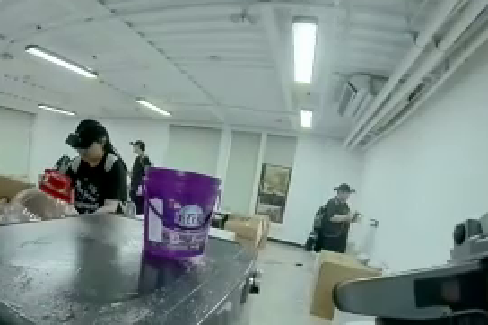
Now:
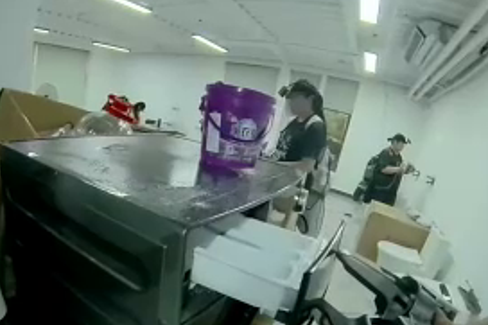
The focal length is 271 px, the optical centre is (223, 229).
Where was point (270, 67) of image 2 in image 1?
[212, 128]
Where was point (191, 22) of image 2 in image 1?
[135, 87]
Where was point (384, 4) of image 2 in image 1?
[317, 64]
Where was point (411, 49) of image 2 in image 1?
[344, 103]
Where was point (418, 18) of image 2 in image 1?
[349, 74]
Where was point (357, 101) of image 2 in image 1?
[296, 155]
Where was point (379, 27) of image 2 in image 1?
[313, 86]
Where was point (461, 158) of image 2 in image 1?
[401, 199]
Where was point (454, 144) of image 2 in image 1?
[392, 187]
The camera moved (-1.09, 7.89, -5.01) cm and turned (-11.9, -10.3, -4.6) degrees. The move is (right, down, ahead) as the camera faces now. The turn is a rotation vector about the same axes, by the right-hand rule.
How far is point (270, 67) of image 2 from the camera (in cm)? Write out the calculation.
In image 1: (212, 128)
Lens distortion: too large to triangulate
Depth ≈ 514.3 cm
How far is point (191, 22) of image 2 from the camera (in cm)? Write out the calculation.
In image 1: (135, 87)
Lens distortion: too large to triangulate
Depth ≈ 417.8 cm
